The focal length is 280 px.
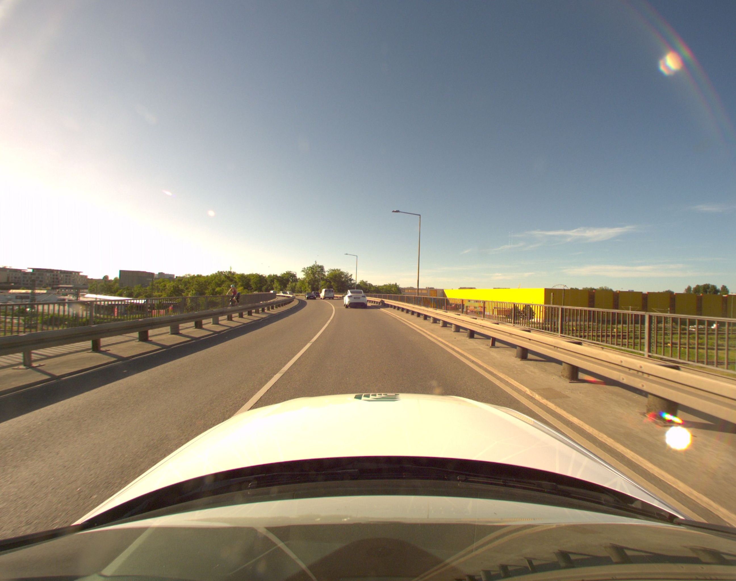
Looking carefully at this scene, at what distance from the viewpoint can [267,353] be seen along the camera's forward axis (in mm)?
6781

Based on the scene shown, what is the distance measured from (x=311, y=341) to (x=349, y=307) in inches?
628

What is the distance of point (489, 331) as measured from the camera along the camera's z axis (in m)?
6.55

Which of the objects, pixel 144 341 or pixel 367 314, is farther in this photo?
pixel 367 314

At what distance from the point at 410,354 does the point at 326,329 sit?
5014 mm

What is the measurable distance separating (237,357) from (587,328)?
8920mm

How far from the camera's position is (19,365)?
5.31 m

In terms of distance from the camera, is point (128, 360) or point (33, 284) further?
point (33, 284)

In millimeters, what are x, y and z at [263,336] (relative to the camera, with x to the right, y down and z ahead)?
(-3731, 1606, 9366)

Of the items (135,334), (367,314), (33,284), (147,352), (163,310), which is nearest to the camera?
(147,352)

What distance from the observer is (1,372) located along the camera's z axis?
16.0ft

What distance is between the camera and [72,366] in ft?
17.9

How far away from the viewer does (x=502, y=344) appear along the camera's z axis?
23.6 ft

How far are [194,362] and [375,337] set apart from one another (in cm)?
487

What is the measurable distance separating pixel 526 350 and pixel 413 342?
3125mm

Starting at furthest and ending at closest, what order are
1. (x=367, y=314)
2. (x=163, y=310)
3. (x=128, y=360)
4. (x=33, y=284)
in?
(x=33, y=284) > (x=367, y=314) > (x=163, y=310) > (x=128, y=360)

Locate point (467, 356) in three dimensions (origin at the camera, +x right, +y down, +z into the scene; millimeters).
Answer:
(2150, 1514, 6257)

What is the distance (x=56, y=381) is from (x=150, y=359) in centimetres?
160

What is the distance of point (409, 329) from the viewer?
1087cm

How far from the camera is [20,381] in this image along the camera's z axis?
458 centimetres

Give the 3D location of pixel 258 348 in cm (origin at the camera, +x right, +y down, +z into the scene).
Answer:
(-308, 159, 740)

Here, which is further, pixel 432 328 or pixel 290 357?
pixel 432 328

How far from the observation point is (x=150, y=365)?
5.78m
